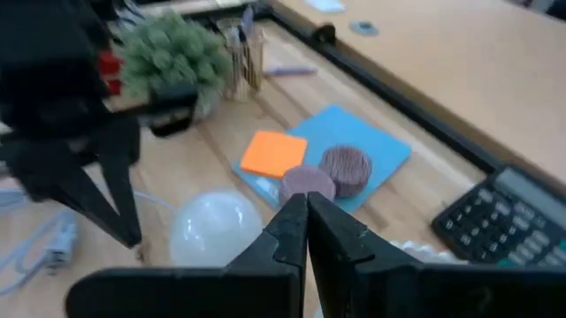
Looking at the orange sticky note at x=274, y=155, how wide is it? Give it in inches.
3.0 in

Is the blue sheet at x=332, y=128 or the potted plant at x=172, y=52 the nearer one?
The potted plant sits closer.

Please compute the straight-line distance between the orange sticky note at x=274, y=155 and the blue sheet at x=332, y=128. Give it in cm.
My estimate is 11.3 cm.

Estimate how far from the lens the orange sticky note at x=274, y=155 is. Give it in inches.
Its depth is about 15.4 in.

